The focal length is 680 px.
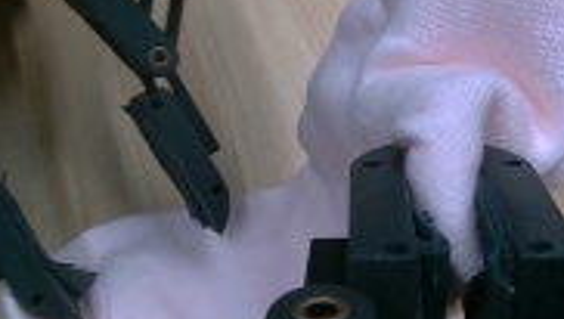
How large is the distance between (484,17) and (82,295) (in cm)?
12.8

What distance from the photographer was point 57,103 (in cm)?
22.9

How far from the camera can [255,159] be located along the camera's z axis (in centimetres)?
21.7

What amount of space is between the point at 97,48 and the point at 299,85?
71mm

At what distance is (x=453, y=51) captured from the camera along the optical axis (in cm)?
10.2

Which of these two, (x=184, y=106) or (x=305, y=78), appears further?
(x=305, y=78)

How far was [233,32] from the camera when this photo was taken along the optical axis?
0.248m

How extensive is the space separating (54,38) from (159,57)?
85 mm

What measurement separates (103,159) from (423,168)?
146 mm

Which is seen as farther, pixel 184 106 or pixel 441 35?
pixel 184 106

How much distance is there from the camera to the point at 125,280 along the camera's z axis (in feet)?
0.609

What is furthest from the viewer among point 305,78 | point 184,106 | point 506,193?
point 305,78

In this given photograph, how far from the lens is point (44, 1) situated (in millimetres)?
255

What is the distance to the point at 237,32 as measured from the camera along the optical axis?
248mm

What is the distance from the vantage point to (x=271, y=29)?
25.0 centimetres

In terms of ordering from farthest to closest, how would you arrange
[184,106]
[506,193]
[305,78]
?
[305,78], [184,106], [506,193]

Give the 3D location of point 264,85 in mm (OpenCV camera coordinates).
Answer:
(-5, -26, 235)

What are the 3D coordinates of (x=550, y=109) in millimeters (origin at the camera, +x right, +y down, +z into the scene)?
(41, -8, 99)

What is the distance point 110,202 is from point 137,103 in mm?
45

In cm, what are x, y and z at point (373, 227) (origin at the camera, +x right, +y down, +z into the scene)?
(1.1, 0.8, 7.8)

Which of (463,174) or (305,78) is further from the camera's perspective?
(305,78)

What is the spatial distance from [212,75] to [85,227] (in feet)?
0.220

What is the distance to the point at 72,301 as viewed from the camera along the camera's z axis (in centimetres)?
17.3
